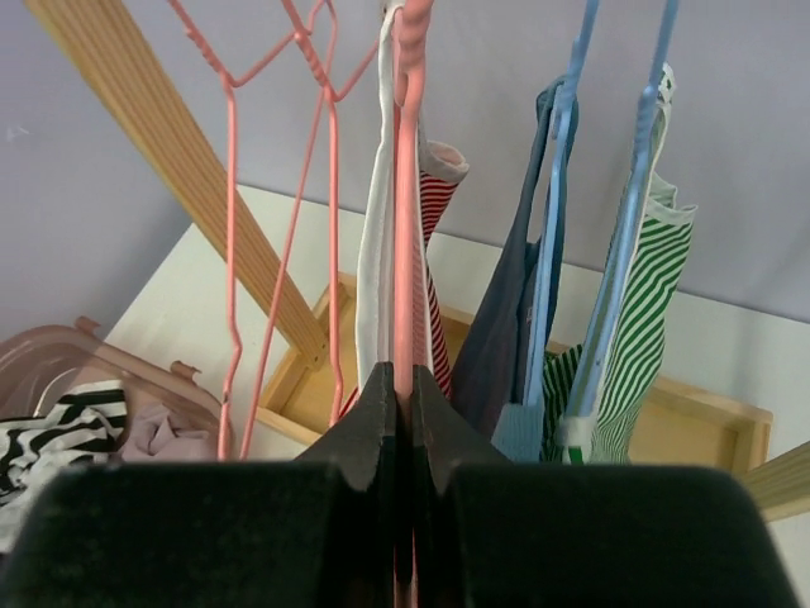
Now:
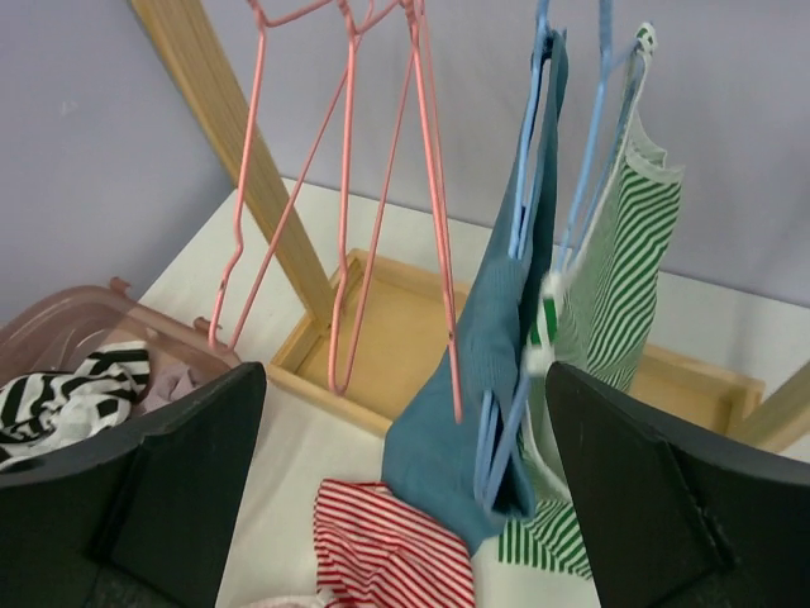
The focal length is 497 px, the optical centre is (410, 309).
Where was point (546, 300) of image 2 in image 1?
[572, 448]
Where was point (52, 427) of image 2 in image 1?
[23, 485]
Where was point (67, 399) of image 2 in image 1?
[37, 456]
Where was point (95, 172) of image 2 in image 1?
[52, 200]
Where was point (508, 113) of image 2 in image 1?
[499, 131]
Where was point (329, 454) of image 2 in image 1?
hidden
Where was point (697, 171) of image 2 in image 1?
[703, 193]
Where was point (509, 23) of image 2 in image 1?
[500, 38]
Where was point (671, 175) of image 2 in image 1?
[683, 217]
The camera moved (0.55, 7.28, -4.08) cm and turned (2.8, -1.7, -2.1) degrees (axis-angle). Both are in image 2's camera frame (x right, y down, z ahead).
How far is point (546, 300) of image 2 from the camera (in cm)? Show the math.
Match in image 1: (572, 448)
Lens distortion: small
Without the rotation = (572, 448) rotated by (-2.8, 1.7, 2.1) degrees = (585, 482)
Shift in y = 482 - 300 = 182 px
Pixels from centre = 482 - 309 = 173 px
Depth = (focal length · move down - pixels from centre · move ahead) / shift = (497 · 7.28 - 173 · (-4.08)) / 182 = (3618.16 - (-705.84)) / 182 = 4324 / 182 = 23.8 cm
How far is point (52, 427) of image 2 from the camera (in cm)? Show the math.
Match in image 1: (23, 485)
Lens distortion: small
Without the rotation = (23, 485) rotated by (-2.8, 1.7, 2.1) degrees = (33, 494)
Shift in y = 494 - 427 = 67 px
Pixels from centre = 494 - 309 = 185 px
Depth = (focal length · move down - pixels from centre · move ahead) / shift = (497 · 7.28 - 185 · (-4.08)) / 67 = (3618.16 - (-754.8)) / 67 = 4372.96 / 67 = 65.3 cm
